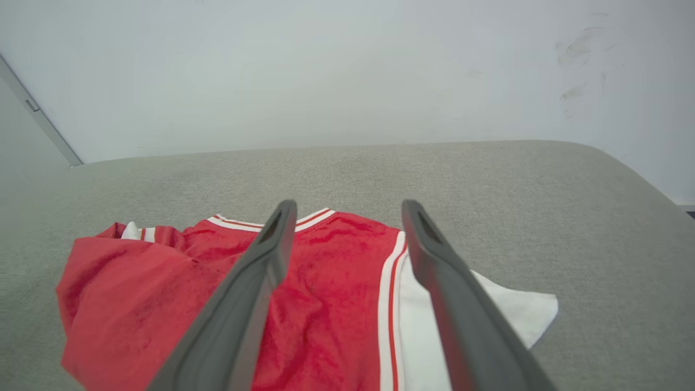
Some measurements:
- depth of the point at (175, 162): 51.0 cm
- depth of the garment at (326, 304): 22.1 cm
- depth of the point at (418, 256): 8.5 cm
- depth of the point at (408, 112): 60.6 cm
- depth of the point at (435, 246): 8.3 cm
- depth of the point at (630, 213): 28.2 cm
